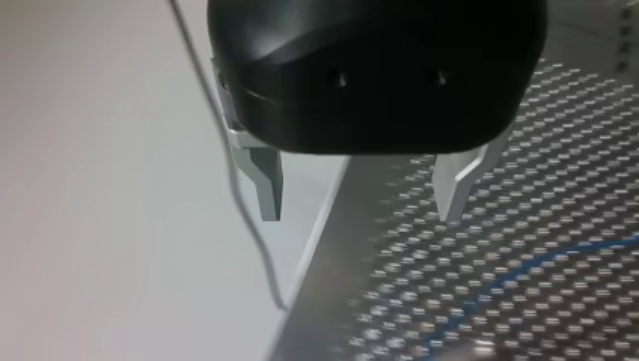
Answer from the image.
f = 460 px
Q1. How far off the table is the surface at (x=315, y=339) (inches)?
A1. 0.0 inches.

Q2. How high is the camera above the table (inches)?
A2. 15.1 inches.

